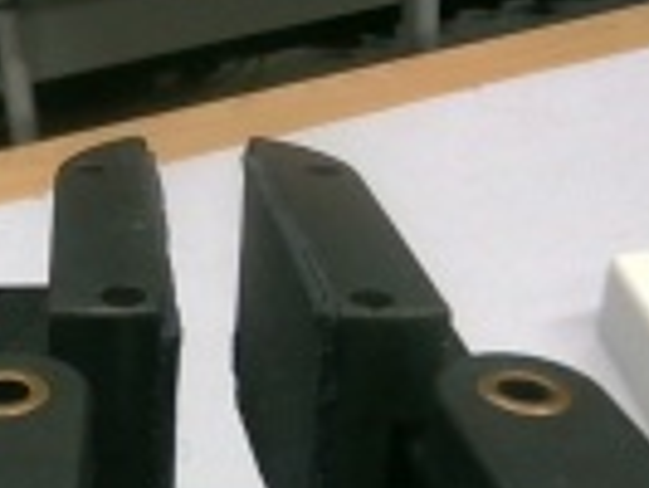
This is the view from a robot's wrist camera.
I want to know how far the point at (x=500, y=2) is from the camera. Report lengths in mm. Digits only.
2645
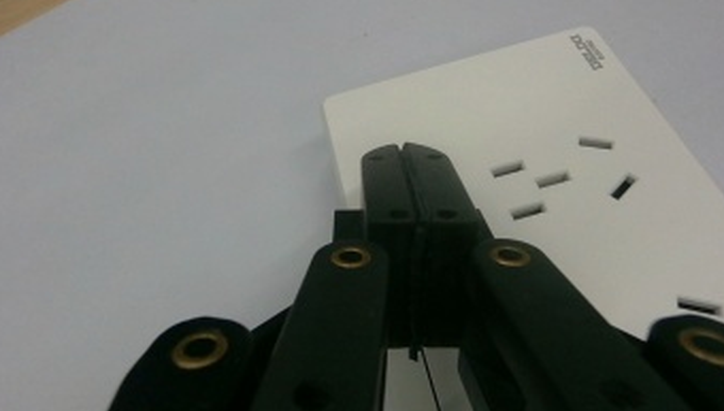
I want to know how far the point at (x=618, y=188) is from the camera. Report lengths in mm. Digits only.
112
